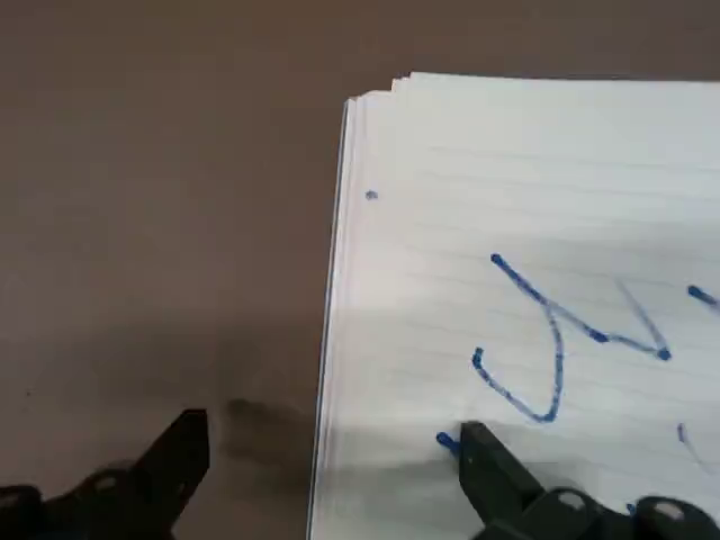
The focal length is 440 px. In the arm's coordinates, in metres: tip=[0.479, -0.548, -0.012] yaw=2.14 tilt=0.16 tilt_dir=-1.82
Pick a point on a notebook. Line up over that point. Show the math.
Notebook: pixel (523, 287)
Going straight down, the gripper lands at: (339, 417)
Error right in the picture ≈ 0.060 m
Error up in the picture ≈ 0.047 m
Picture right, in the arm's axes = (cos(yaw), sin(yaw)) = (cos(2.14), sin(2.14)) = (-0.539, 0.842)
Picture up, in the arm's axes = (-sin(yaw), cos(yaw)) = (-0.842, -0.539)
Move = error right · picture right + error up · picture up = 0.060 · (-0.539, 0.842) + 0.047 · (-0.842, -0.539) = (-0.072, 0.025) m
New position = tip + move = (0.479, -0.548) + (-0.072, 0.025) = (0.407, -0.523) m
Distance to move = √((-0.072)² + 0.025²) = 0.076 m
Lined up already (within 0.02 m)? 0.076 ≥ 0.02, so no
